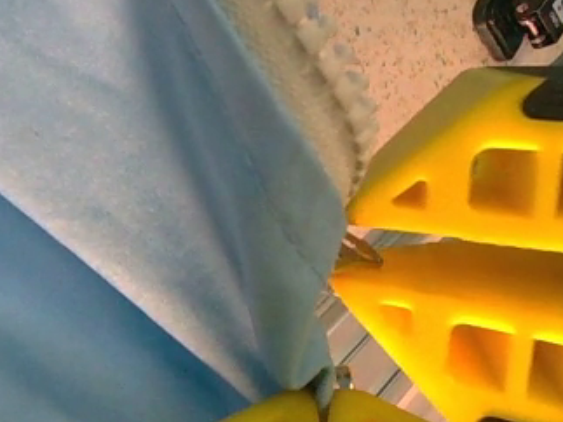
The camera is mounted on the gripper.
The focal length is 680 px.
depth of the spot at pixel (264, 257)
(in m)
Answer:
~0.094 m
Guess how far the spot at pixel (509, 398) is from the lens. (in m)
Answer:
~0.108 m
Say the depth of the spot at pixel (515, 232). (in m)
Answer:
~0.102 m
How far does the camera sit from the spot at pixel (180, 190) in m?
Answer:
~0.096 m
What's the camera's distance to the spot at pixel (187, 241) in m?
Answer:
~0.098 m
